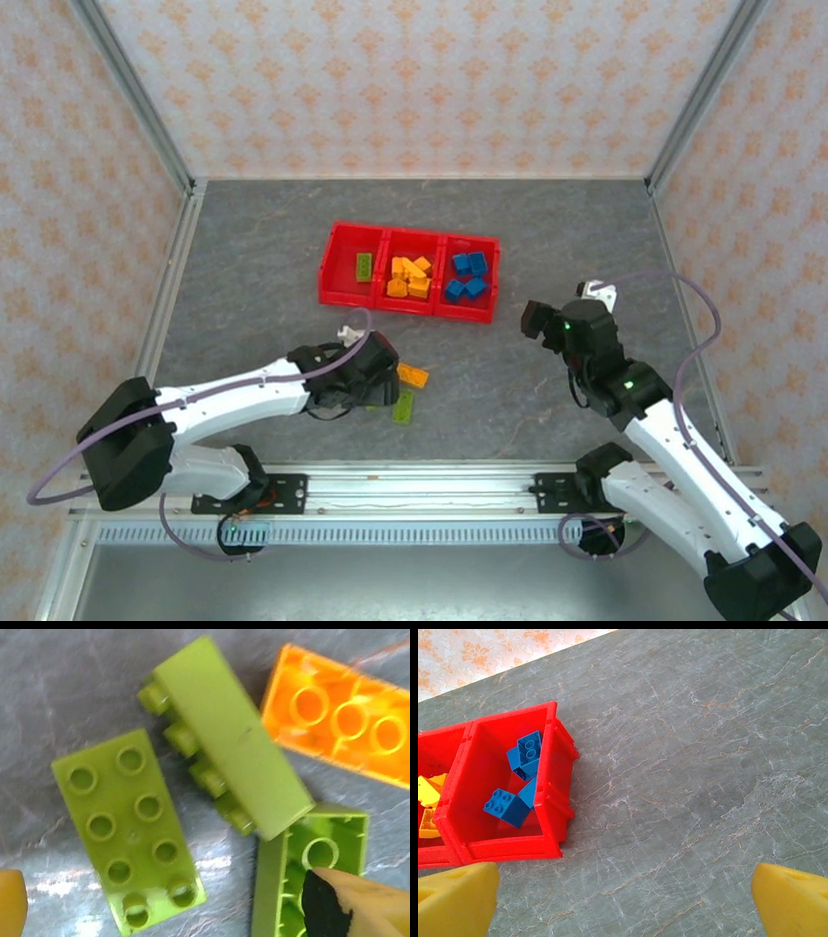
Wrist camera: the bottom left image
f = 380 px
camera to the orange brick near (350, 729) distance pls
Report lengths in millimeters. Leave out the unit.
130
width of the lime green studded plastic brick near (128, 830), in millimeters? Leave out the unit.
31
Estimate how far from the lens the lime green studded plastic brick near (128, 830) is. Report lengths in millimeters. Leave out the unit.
121
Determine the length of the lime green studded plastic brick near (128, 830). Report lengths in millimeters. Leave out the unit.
63
